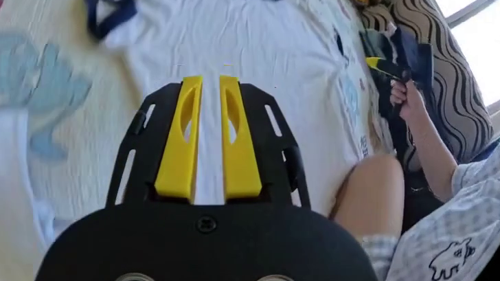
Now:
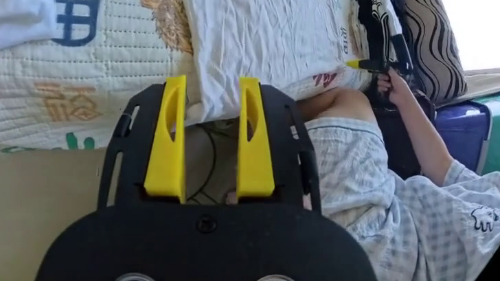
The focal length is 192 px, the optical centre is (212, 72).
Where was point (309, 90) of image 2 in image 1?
hidden
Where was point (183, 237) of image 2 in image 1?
on the gripper
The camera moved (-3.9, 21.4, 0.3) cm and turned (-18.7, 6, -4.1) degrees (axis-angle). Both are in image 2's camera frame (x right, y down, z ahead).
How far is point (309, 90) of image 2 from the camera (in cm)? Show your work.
Same point in image 1: hidden, so can't triangulate
Depth by eye ≈ 44.0 cm
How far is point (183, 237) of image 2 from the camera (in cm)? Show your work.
Same point in image 1: it moves with the camera, so can't triangulate
Depth by eye ≈ 4.2 cm
